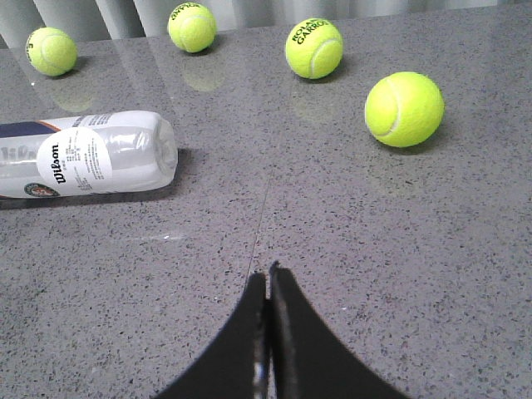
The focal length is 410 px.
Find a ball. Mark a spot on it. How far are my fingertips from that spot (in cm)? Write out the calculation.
Where the fingertips would meet: pixel (273, 302), depth: about 11.7 cm
Ball: pixel (405, 105), depth: about 34.7 cm
Forward = object depth - fingertip depth = 34.7 - 11.7 = 23.0 cm
Right of the fingertips: about 11.7 cm
Down from the fingertips: about -10.3 cm
Straight-line distance = sqrt(forward^2 + right^2 + down^2) = sqrt(23.0^2 + 11.7^2 + (-10.3)^2) = 27.8 cm
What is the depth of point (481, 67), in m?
0.465
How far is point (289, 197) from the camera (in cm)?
36.4
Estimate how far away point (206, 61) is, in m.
0.584
